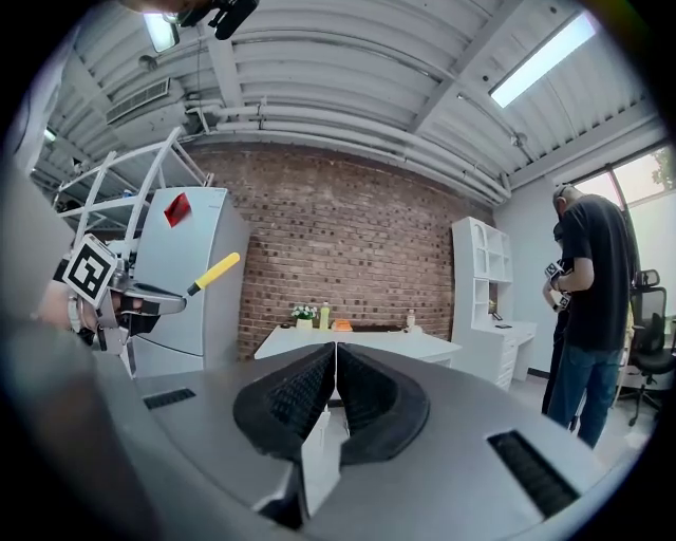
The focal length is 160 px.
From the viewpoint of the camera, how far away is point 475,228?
137.2 cm

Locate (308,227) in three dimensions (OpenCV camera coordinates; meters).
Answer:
(-0.254, -0.348, 1.354)

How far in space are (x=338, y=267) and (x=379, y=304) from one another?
501 millimetres

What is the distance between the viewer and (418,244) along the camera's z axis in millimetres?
1550

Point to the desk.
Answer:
(355,341)

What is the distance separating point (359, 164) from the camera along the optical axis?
1.538 meters

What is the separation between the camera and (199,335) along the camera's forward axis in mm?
568

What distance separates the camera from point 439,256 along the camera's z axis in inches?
62.61

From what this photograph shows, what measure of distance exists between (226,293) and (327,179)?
131.7 cm

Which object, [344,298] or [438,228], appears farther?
[438,228]

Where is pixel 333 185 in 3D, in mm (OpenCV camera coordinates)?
(-47, -797, 1446)

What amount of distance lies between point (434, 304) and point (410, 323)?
42.5cm

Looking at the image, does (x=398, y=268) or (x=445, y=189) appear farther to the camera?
(x=445, y=189)

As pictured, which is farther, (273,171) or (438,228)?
(438,228)

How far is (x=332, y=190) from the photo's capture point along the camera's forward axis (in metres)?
1.437

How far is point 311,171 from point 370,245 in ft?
3.052

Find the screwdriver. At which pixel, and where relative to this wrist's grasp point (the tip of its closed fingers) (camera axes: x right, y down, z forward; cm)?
(213, 272), offset (-21.9, -4.5, 14.2)

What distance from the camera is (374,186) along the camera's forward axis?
153.2 centimetres

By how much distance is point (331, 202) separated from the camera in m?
1.421
